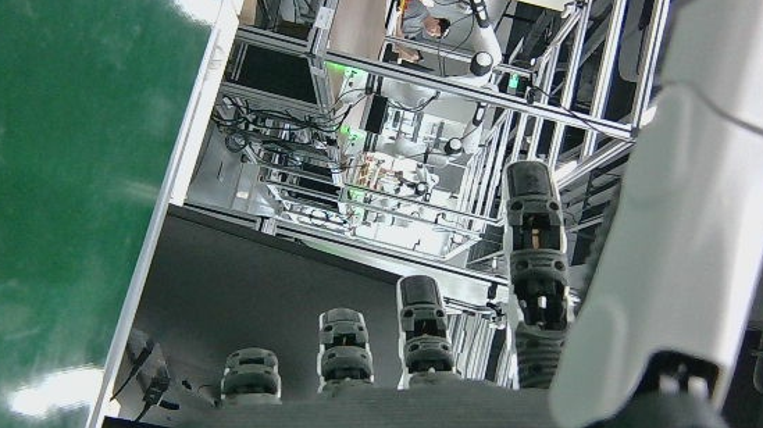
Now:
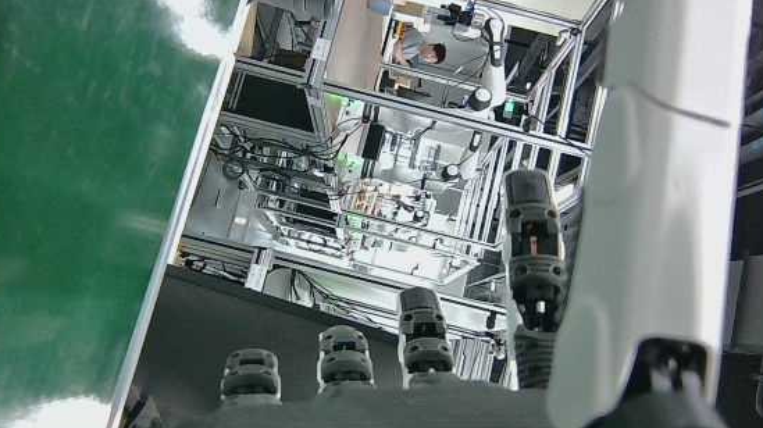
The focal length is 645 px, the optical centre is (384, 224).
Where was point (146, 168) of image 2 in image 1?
[158, 67]
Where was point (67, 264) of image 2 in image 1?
[84, 142]
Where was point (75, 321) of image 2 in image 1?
[91, 206]
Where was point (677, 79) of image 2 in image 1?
moved
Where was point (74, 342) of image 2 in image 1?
[90, 228]
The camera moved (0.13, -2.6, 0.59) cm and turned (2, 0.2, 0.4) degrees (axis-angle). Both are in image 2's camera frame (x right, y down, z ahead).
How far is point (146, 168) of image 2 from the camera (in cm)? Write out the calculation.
Same point in image 1: (158, 67)
Lens distortion: small
With the camera's turn undone = (158, 67) rotated by (-2, -0.2, -0.4) degrees = (156, 92)
Parallax in y = 92 - 168 = -76 px
Pixels from centre = 92 - 224 = -132 px
Depth = (focal length × move down - pixels from centre × move ahead) / parallax = (645 × (-2.6) - (-132) × 0.59) / (-76) = (-1677 - (-77.88)) / (-76) = -1599.12 / (-76) = 21.0 cm
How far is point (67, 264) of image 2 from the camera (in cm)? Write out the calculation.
Same point in image 1: (84, 142)
Lens distortion: small
With the camera's turn undone = (84, 142) rotated by (-2, -0.2, -0.4) degrees = (82, 167)
Parallax in y = 167 - 264 = -97 px
Pixels from centre = 167 - 224 = -57 px
Depth = (focal length × move down - pixels from centre × move ahead) / parallax = (645 × (-2.6) - (-57) × 0.59) / (-97) = (-1677 - (-33.63)) / (-97) = -1643.37 / (-97) = 16.9 cm
